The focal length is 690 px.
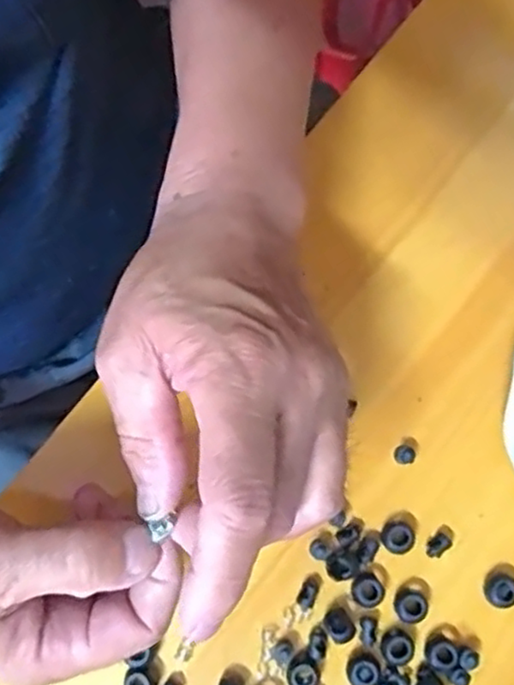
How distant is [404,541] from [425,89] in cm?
24.5

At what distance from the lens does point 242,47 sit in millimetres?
283

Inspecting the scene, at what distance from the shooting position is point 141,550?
0.25 m

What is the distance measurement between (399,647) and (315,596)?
0.143 feet

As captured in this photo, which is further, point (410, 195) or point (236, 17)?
point (410, 195)

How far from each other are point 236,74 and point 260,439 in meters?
0.15

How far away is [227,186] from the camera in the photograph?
0.26 m

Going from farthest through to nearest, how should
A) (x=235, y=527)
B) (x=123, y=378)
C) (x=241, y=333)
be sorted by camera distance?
(x=123, y=378) → (x=241, y=333) → (x=235, y=527)

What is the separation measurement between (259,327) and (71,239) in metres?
0.15

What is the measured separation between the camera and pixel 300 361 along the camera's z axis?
0.22m

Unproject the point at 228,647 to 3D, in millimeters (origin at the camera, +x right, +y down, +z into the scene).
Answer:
(-14, 144, 321)

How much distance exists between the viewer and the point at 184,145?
0.27m

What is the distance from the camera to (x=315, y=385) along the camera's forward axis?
22.4 cm

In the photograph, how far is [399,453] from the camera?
0.34 metres

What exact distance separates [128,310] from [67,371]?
192mm

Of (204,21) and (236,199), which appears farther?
(204,21)

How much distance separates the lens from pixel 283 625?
322 millimetres

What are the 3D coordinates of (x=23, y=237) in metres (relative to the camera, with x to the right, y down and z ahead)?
(-0.108, -0.048, 0.320)

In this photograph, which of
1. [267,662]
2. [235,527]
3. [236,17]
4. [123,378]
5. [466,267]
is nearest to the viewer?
[235,527]

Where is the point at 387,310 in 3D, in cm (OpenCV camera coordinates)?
(6.7, -1.6, 35.7)

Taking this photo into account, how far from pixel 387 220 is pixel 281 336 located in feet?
0.56

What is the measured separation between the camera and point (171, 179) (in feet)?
0.87

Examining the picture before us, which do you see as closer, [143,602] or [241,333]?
[241,333]
